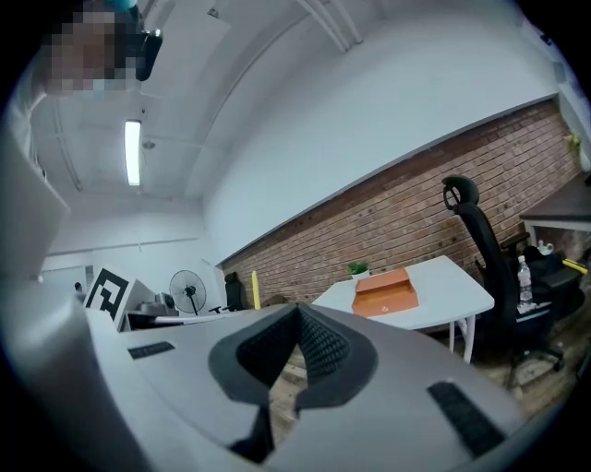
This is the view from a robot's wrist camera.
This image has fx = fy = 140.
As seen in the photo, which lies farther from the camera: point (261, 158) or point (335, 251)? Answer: point (261, 158)
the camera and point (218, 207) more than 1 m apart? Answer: yes
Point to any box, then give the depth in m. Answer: (385, 289), 0.53 m
